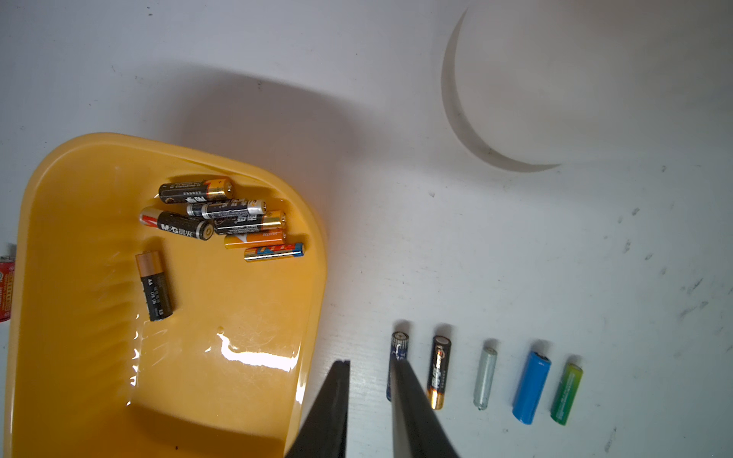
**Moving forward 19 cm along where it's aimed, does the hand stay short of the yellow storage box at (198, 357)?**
No

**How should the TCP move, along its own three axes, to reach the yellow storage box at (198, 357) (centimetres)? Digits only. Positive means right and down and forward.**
-13.5, 9.1, 7.7

